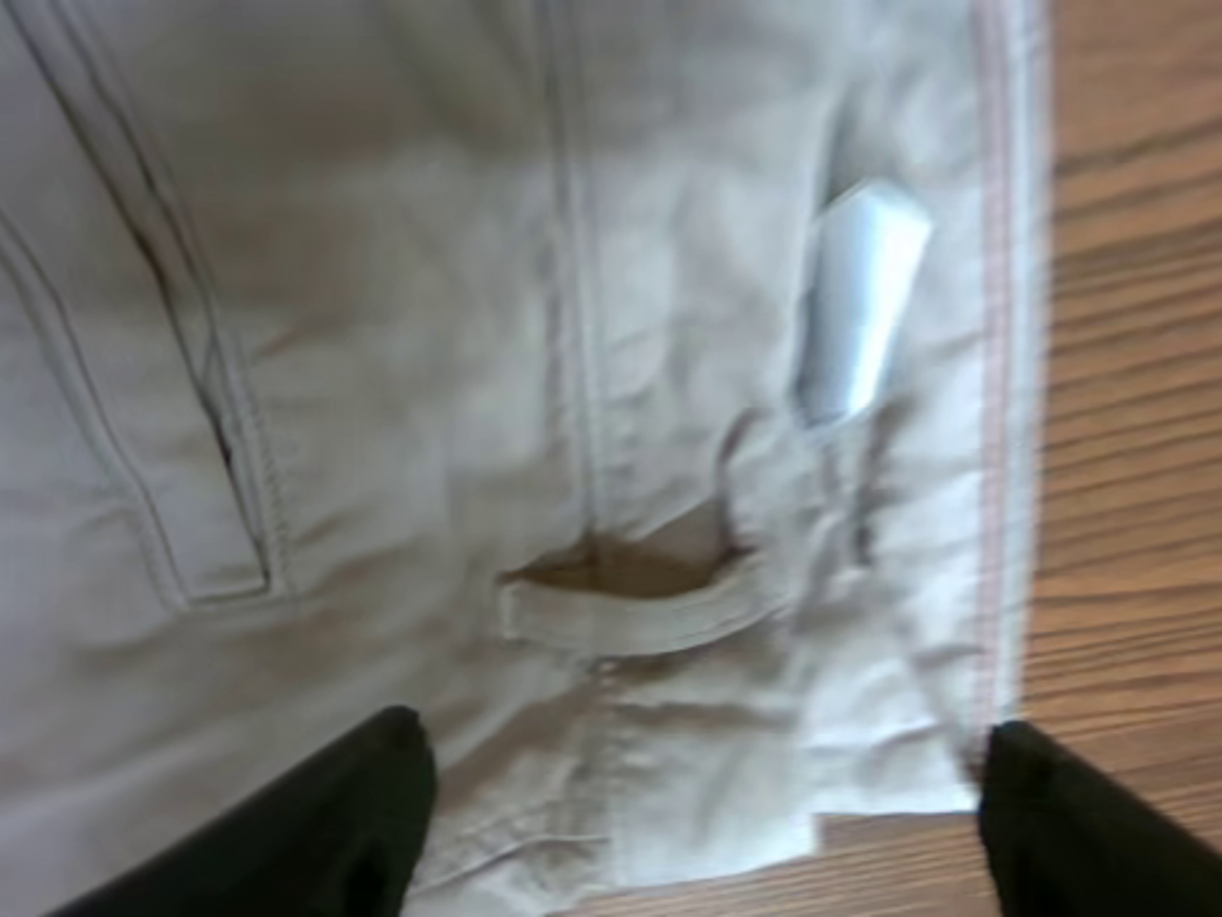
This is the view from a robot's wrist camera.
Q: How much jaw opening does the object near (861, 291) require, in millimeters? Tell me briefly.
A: Looks like 22 millimetres.
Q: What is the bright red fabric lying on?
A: The fabric is beige rather than red, and it lies on a brown wood-grain surface.
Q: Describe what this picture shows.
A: A wrinkled beige garment with seams and pocket openings lies on a wood-grain surface, with a shiny silver object on it and dark gripper fingers at the bottom edge.
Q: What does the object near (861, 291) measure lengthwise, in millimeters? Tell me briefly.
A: Maybe 54 millimetres.
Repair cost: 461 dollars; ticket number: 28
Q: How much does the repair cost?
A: The repair costs 461 dollars.
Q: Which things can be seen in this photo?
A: A beige garment with pocket openings, a shiny silver object, a brown wood-grain surface and two dark gripper fingers.
